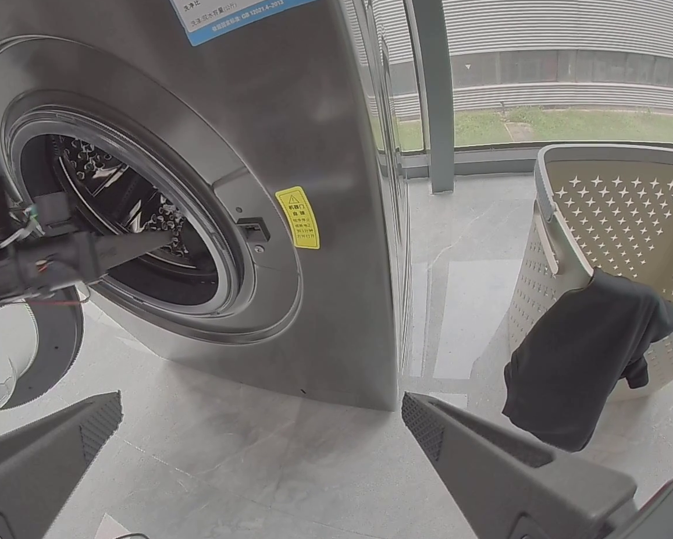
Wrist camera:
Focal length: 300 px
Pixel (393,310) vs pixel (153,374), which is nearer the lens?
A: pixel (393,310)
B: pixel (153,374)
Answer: A
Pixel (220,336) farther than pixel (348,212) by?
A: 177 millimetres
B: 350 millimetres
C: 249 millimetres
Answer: C
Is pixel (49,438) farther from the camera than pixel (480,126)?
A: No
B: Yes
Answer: A
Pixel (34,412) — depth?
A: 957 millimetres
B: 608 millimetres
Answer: B
